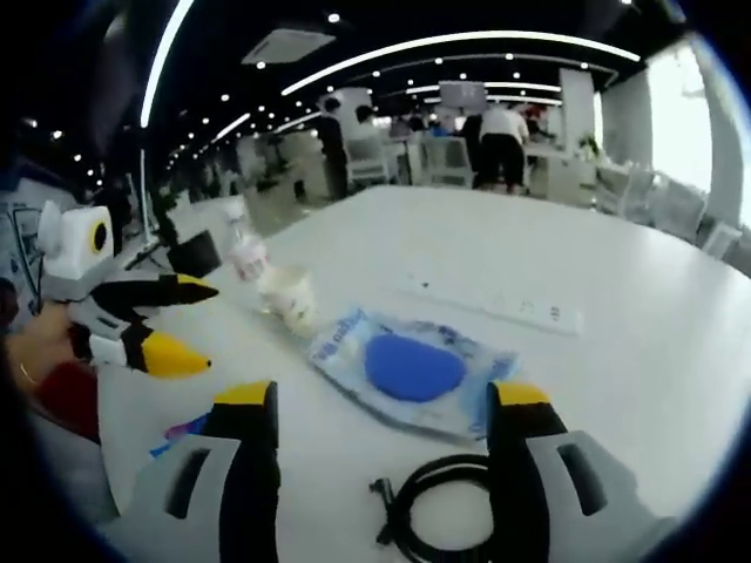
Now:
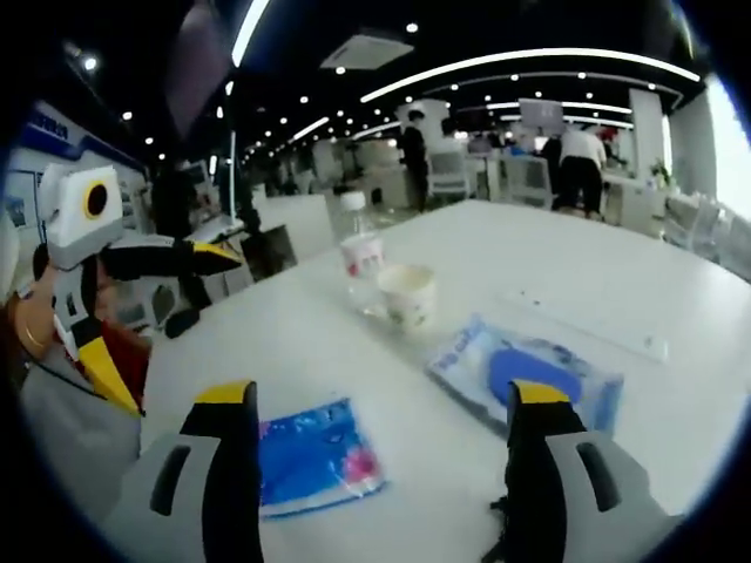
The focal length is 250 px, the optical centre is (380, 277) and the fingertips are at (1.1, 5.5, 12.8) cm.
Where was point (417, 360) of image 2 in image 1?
[300, 353]
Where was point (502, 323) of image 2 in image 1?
[384, 309]
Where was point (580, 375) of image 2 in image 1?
[466, 356]
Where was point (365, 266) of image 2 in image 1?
[250, 271]
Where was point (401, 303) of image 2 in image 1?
[279, 301]
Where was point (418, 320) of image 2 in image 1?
[298, 316]
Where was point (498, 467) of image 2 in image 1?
[374, 449]
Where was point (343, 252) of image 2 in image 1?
[233, 259]
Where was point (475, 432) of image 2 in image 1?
[353, 417]
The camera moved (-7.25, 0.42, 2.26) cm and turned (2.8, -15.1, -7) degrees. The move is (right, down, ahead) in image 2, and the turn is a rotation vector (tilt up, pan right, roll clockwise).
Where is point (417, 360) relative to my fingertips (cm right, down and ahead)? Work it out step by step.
Match in image 1: (300, 353)
Lens distortion: too large to triangulate
Depth ≈ 27.5 cm
Right of the camera ≈ 4.2 cm
Down from the camera ≈ 9.6 cm
Offset = (right, down, depth) − fingertips = (4.2, 9.6, 27.5) − (1.1, 5.5, 12.8) = (3.1, 4.1, 14.7) cm
If I closed now, would that point be between the fingertips? no
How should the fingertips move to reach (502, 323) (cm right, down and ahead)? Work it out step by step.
Match in image 1: (384, 309)
Lens distortion: too large to triangulate
Depth ≈ 30.1 cm
Right of the camera ≈ 16.3 cm
Down from the camera ≈ 6.1 cm
Offset = (right, down, depth) − fingertips = (16.3, 6.1, 30.1) − (1.1, 5.5, 12.8) = (15.2, 0.6, 17.3) cm
If I closed now, would that point be between the fingertips? no
